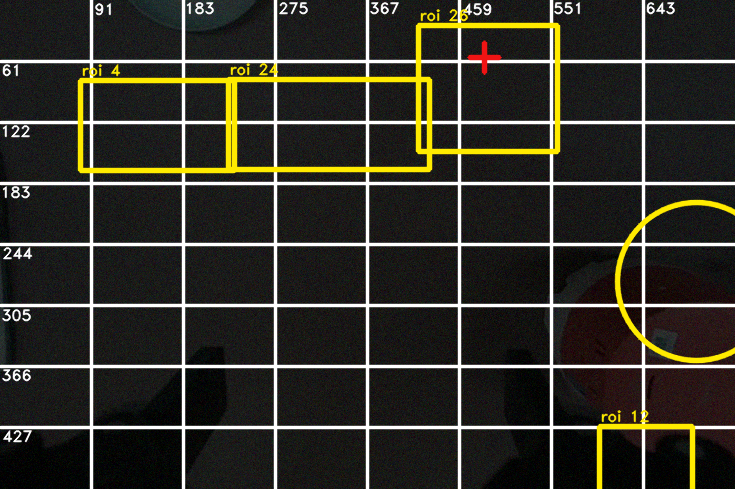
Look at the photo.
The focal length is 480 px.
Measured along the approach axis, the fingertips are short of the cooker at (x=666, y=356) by 25.2 centimetres.
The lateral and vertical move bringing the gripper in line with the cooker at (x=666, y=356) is 24.6 centimetres right and 11.8 centimetres down.
